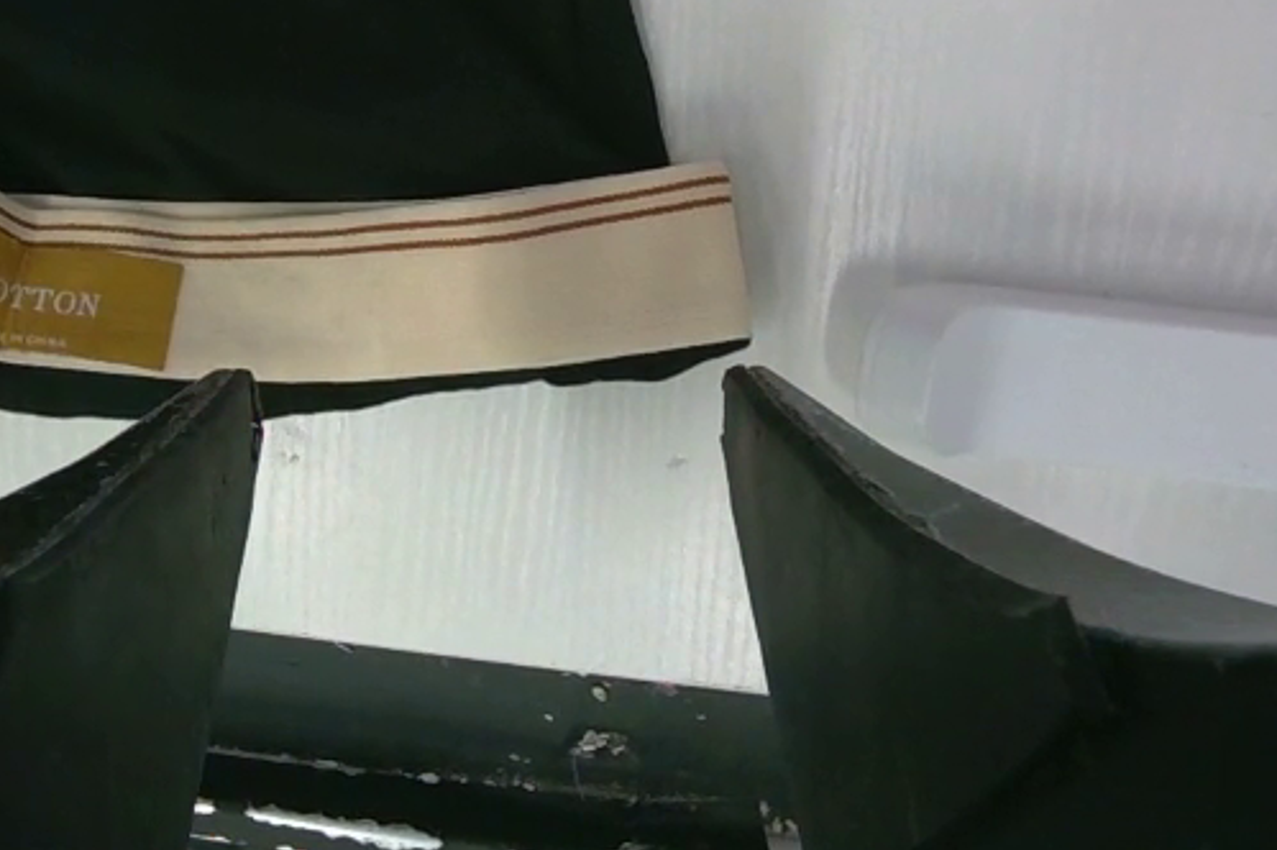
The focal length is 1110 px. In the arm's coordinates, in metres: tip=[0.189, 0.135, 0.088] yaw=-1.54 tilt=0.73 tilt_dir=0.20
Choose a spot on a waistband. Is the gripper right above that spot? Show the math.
Waistband: pixel (571, 272)
Where the gripper would land: (538, 290)
Error right in the image: about 0.006 m
Error up in the image: about 0.004 m
Image right, in the arm's axes = (cos(yaw), sin(yaw)) = (cos(-1.54), sin(-1.54)) = (0.031, -1.000)
Image up, in the arm's axes = (-sin(yaw), cos(yaw)) = (1.000, 0.031)
Move = error right * image right + error up * image up = 0.006 * (0.031, -1.000) + 0.004 * (1.000, 0.031) = (0.004, -0.006) m
Target = tip + move = (0.189, 0.135) + (0.004, -0.006) = (0.193, 0.129) m
Distance to move = sqrt(0.004^2 + (-0.006)^2) = 0.007 m
Lined up (within 0.02 m)? 0.007 < 0.02, so yes
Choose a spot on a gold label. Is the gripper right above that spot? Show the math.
Gold label: pixel (29, 298)
Where the gripper would land: (538, 290)
Error right in the image: about -0.103 m
Error up in the image: about -0.003 m
Image right, in the arm's axes = (cos(yaw), sin(yaw)) = (cos(-1.54), sin(-1.54)) = (0.031, -1.000)
Image up, in the arm's axes = (-sin(yaw), cos(yaw)) = (1.000, 0.031)
Move = error right * image right + error up * image up = -0.103 * (0.031, -1.000) + (-0.003) * (1.000, 0.031) = (-0.006, 0.103) m
Target = tip + move = (0.189, 0.135) + (-0.006, 0.103) = (0.183, 0.238) m
Distance to move = sqrt((-0.006)^2 + 0.103^2) = 0.103 m
Lined up (within 0.02 m)? 0.103 >= 0.02, so no
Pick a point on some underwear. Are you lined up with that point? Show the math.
Underwear: pixel (60, 78)
Where the gripper would land: (538, 290)
Error right in the image: about -0.103 m
Error up in the image: about 0.041 m
Image right, in the arm's axes = (cos(yaw), sin(yaw)) = (cos(-1.54), sin(-1.54)) = (0.031, -1.000)
Image up, in the arm's axes = (-sin(yaw), cos(yaw)) = (1.000, 0.031)
Move = error right * image right + error up * image up = -0.103 * (0.031, -1.000) + 0.041 * (1.000, 0.031) = (0.038, 0.104) m
Target = tip + move = (0.189, 0.135) + (0.038, 0.104) = (0.227, 0.239) m
Distance to move = sqrt(0.038^2 + 0.104^2) = 0.111 m
Lined up (within 0.02 m)? 0.111 >= 0.02, so no
